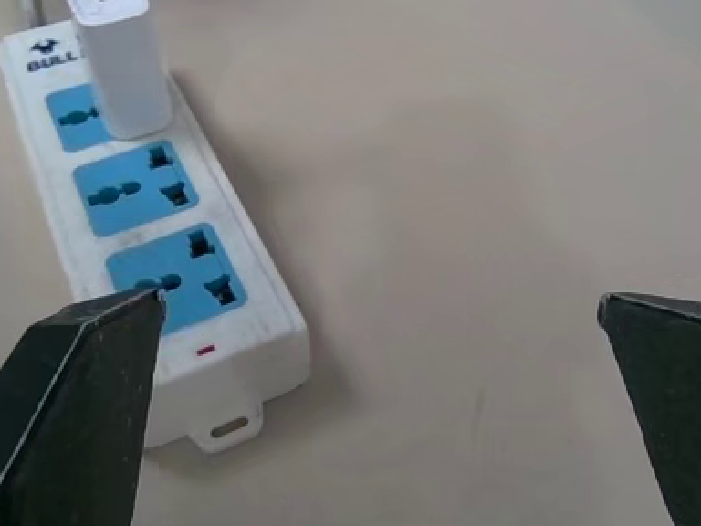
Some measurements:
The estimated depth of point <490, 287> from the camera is 9.6 inches.
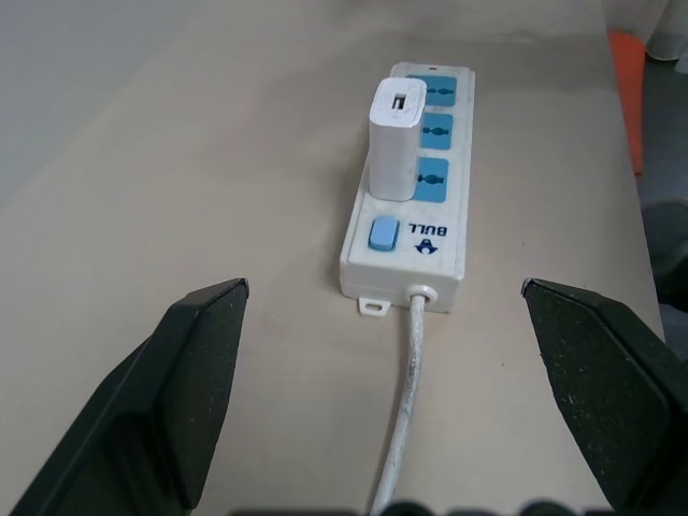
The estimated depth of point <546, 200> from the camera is 9.4 inches.
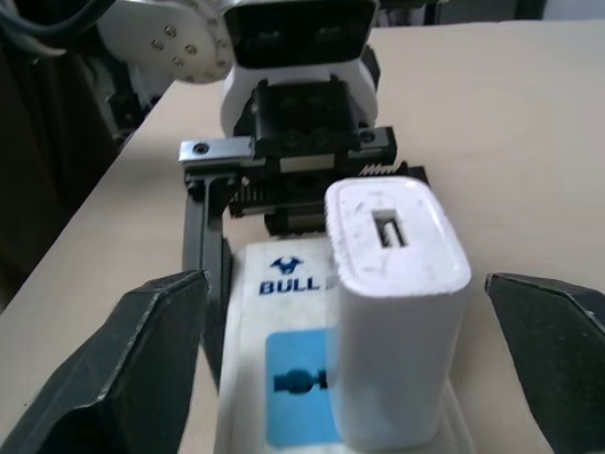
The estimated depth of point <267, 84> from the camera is 6.3 inches.
